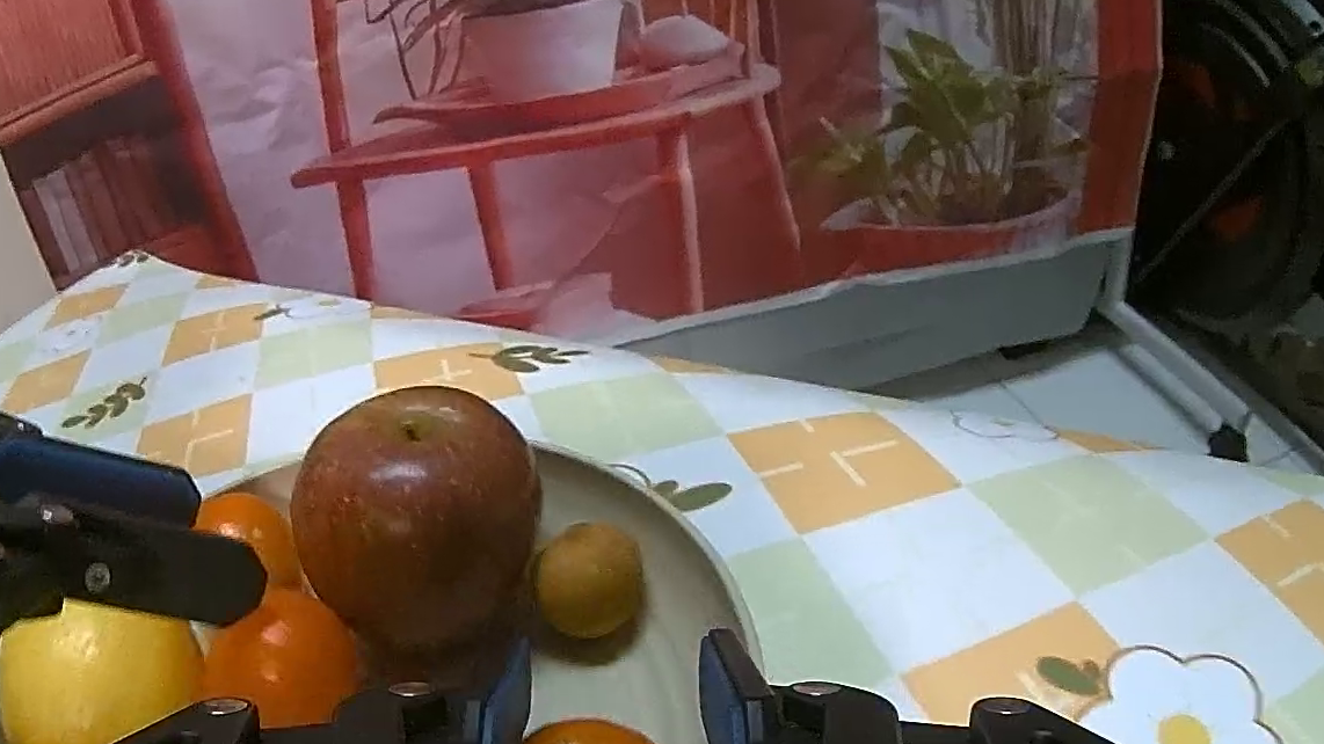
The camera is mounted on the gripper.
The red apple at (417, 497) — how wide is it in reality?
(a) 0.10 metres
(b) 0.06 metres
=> (b) 0.06 metres
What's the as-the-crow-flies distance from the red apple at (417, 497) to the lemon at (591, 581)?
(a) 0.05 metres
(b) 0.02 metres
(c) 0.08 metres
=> (a) 0.05 metres
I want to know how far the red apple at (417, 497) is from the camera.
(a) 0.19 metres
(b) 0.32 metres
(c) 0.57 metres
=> (a) 0.19 metres
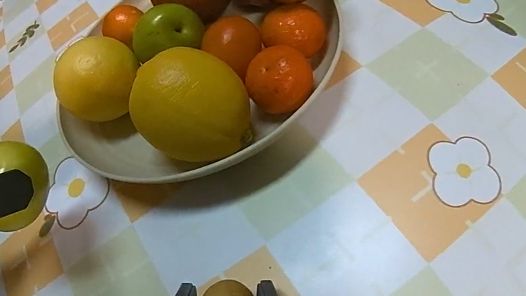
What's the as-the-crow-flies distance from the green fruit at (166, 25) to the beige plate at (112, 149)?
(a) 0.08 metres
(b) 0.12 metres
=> (a) 0.08 metres
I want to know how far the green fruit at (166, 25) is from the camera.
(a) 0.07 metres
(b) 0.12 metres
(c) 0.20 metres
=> (c) 0.20 metres
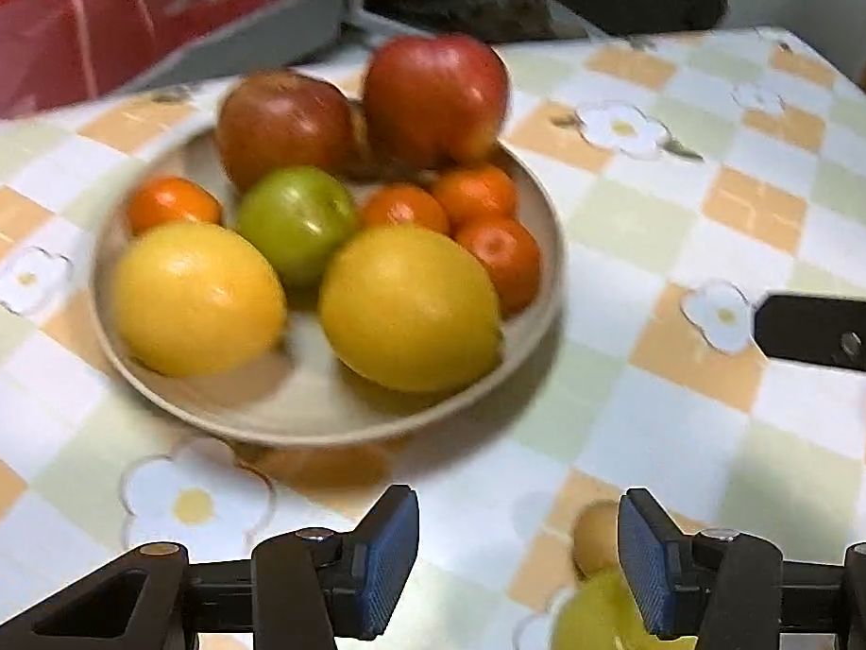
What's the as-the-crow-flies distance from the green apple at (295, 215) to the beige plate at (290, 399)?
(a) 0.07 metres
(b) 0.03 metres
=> (a) 0.07 metres
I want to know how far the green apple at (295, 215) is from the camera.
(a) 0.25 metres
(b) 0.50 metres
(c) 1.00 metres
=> (a) 0.25 metres
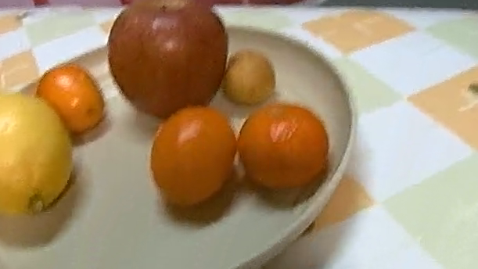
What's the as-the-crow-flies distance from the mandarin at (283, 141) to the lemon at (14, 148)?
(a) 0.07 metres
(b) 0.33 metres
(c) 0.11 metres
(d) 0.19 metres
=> (c) 0.11 metres
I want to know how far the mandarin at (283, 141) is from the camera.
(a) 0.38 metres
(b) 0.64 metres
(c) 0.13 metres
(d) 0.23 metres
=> (d) 0.23 metres
